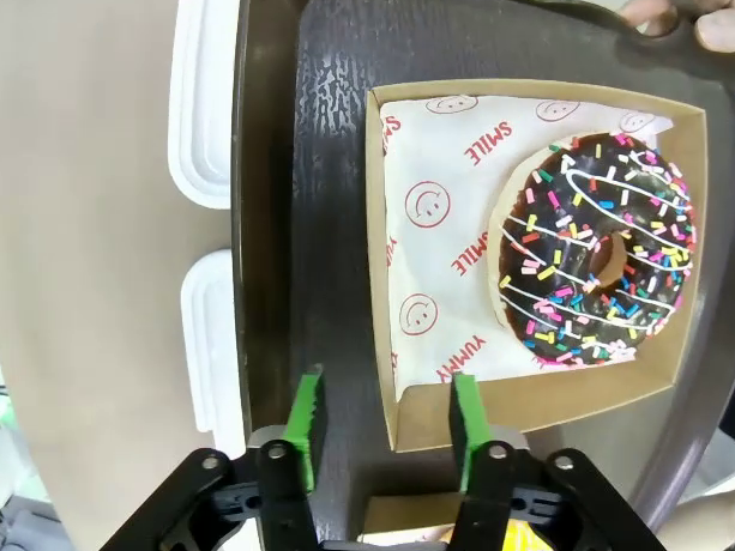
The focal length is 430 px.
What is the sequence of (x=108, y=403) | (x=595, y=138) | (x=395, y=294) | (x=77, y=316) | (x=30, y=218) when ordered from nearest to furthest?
(x=595, y=138) < (x=395, y=294) < (x=30, y=218) < (x=77, y=316) < (x=108, y=403)

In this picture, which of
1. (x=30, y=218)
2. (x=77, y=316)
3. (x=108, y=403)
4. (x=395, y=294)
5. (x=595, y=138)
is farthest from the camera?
(x=108, y=403)

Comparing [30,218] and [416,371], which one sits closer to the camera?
[416,371]

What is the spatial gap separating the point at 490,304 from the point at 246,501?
12.2 cm

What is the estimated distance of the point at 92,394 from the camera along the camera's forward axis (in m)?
0.385

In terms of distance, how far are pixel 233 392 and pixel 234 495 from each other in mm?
323

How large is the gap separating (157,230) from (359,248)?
25.3 centimetres

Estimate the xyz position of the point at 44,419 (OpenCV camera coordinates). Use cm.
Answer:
(-37.4, 16.6, 38.3)

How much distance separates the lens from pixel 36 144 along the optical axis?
30.3cm

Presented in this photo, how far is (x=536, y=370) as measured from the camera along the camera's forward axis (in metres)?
0.188

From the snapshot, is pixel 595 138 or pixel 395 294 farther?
pixel 395 294

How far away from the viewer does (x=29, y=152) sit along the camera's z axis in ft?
0.997

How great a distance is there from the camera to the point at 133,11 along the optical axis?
286mm

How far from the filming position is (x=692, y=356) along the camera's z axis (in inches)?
8.49

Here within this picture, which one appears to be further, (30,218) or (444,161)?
(30,218)

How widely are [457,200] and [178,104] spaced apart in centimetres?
24.9

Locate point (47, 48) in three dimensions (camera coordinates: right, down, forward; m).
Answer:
(-0.292, -0.209, 0.278)

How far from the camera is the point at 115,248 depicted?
347mm

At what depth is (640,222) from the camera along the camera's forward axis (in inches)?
5.51

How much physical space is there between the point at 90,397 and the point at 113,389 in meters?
0.034

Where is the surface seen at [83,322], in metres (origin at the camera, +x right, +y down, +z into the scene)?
(-0.279, 0.046, 0.361)

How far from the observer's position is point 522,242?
146 mm

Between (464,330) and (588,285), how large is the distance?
55 millimetres
